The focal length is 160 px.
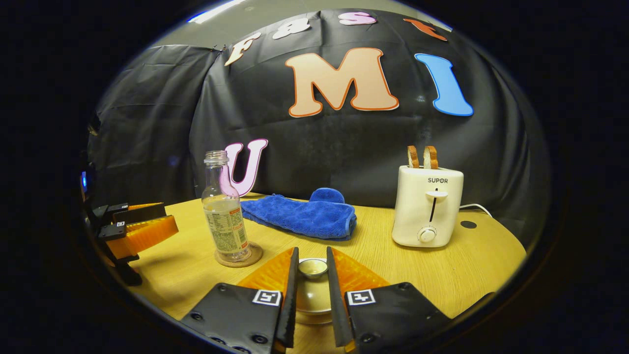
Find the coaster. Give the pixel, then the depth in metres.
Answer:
(253, 255), 0.238 metres

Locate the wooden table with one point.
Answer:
[471, 260]

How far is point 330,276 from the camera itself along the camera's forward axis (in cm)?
8.9

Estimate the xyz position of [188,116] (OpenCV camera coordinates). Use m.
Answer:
(-0.792, -0.458, 0.670)

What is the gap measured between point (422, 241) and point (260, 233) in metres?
0.347

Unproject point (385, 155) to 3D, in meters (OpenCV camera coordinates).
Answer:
(0.224, -0.093, 0.458)

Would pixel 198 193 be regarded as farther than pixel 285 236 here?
Yes

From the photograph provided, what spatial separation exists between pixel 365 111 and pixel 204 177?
2.946 feet

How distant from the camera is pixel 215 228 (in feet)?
0.637

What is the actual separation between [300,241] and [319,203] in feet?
0.437

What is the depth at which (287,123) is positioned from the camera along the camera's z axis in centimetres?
55.6

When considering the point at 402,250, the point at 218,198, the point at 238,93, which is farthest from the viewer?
the point at 238,93

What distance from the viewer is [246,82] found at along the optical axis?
57.5 cm

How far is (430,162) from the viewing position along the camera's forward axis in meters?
0.287

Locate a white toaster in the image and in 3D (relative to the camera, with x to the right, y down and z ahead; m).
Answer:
[427,206], at (0.195, 0.051, 0.221)

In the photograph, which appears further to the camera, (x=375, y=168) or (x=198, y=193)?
(x=198, y=193)

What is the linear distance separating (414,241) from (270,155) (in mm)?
604

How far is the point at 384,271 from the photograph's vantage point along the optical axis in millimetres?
195

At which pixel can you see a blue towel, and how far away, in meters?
[304,214], 0.377 meters

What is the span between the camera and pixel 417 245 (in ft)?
0.764

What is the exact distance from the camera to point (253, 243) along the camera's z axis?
0.282m
